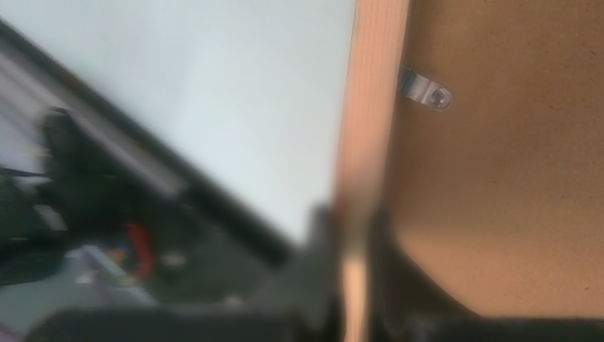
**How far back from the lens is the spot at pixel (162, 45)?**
37.3 centimetres

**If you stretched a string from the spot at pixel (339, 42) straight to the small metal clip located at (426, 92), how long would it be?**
15.0 centimetres

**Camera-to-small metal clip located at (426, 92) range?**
15.4 centimetres

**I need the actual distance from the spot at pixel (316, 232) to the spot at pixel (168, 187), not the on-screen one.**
30.9 centimetres

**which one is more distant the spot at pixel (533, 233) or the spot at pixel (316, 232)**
the spot at pixel (533, 233)

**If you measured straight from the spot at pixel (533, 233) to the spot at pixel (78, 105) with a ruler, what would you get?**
41.8 centimetres

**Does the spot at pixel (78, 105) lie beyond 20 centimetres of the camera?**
yep

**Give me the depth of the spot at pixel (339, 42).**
29.1 centimetres

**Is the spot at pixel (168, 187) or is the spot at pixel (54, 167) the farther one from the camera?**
the spot at pixel (54, 167)

